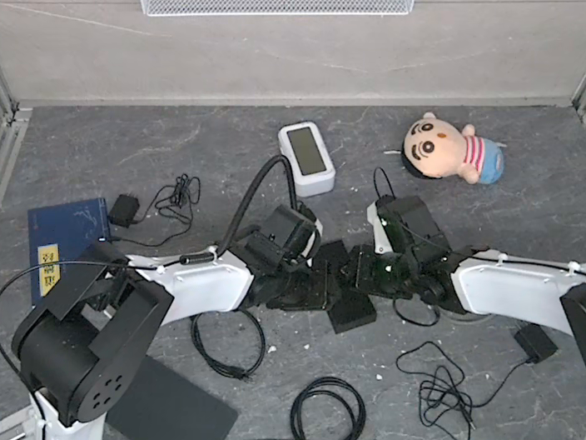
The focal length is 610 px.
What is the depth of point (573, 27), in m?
1.13
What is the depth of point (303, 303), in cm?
85.4
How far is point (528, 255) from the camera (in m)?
1.02
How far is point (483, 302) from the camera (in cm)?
66.6
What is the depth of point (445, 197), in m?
1.09
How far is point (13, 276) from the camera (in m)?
0.99
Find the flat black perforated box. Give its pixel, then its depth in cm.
(174, 418), 84.3 cm
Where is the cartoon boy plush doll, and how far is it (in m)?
(432, 147), 1.057 m
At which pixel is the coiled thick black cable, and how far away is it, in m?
(328, 384), 0.872 m
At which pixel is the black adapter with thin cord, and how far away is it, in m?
(177, 202), 1.073 m
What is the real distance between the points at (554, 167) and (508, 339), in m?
0.39
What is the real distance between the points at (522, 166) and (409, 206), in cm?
48.0
